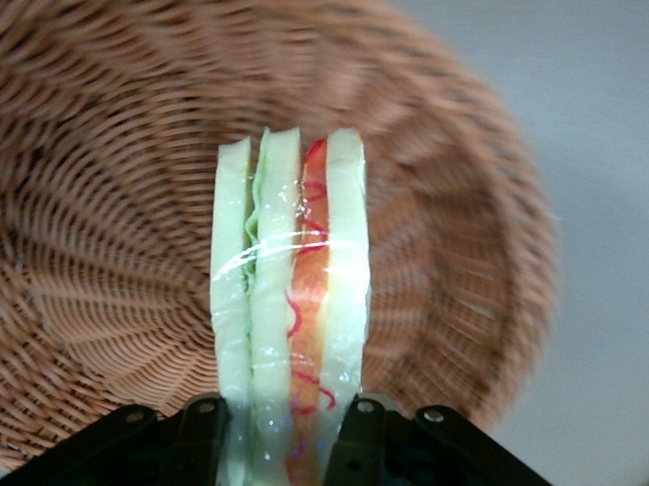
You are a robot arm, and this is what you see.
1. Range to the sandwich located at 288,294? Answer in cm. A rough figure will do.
About 12 cm.
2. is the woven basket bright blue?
no, the woven basket is brown.
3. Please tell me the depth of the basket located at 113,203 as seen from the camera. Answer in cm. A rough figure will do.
About 19 cm.
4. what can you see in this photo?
a wrapped sandwich, a brown wicker basket, a plain grey surface and the black gripper's jaws.
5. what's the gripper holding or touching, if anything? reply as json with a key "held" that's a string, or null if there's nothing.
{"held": "sandwich in clear plastic wrap"}
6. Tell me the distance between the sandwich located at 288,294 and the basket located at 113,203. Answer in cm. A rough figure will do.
About 12 cm.
